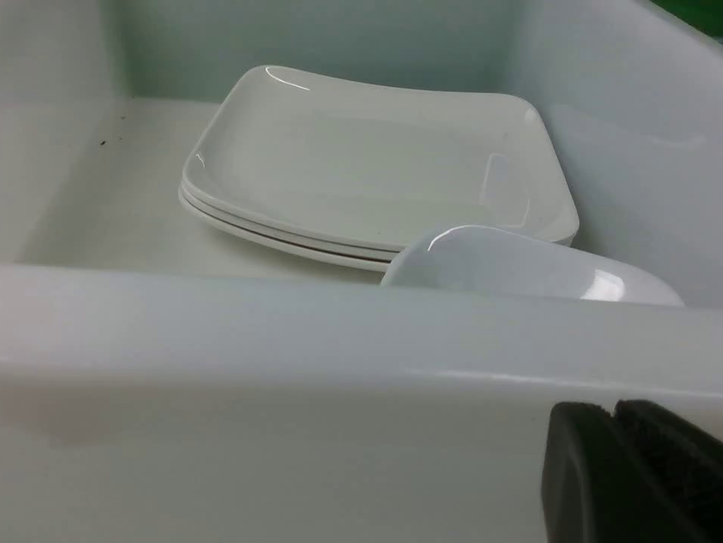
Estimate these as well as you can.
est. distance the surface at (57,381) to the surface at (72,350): 6 mm
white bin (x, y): (309,332)
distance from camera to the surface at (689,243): 333 mm
